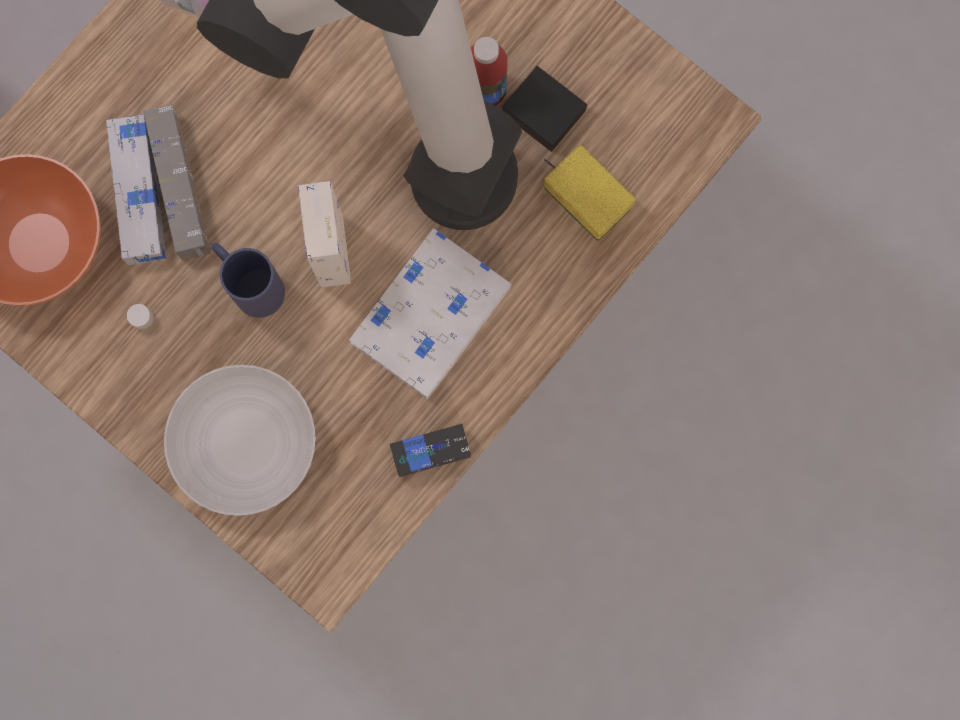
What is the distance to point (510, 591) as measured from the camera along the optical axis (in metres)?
2.670

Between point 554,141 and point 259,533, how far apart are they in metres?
0.622

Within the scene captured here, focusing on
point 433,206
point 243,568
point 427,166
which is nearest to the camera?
point 427,166

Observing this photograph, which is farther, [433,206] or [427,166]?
[433,206]

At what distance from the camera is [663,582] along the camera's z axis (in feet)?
8.766

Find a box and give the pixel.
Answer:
[324, 234]

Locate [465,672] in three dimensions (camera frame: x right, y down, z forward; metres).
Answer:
(-0.025, 0.537, 2.648)

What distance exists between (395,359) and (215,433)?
24.6 centimetres

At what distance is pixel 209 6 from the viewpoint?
1517mm

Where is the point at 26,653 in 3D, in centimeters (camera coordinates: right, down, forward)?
(-78.1, 50.6, 265.4)

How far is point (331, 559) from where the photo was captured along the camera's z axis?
192.0 cm

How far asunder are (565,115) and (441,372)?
36.9cm

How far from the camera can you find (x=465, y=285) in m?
1.950

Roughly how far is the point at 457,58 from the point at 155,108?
58.3 centimetres

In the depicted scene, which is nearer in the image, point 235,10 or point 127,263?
point 235,10

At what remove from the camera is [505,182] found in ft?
6.429

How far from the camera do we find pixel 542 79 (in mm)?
1988

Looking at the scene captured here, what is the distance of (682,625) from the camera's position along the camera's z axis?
8.728 feet
